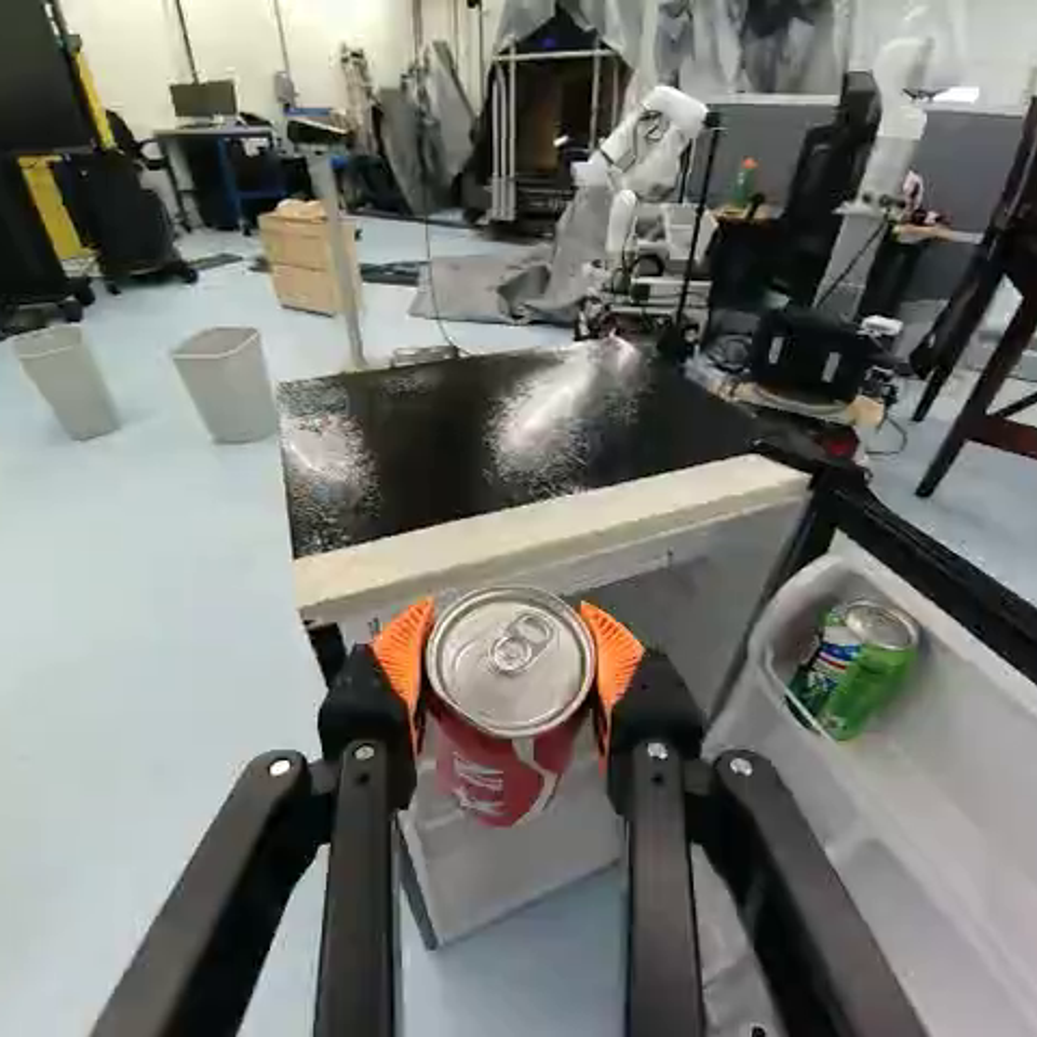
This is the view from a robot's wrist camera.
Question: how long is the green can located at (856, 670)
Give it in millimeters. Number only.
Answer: 122

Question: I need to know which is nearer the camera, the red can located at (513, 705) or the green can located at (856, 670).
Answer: red can

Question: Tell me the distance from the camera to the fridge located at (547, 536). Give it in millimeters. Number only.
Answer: 388

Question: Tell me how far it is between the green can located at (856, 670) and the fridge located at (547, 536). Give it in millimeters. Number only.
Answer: 254

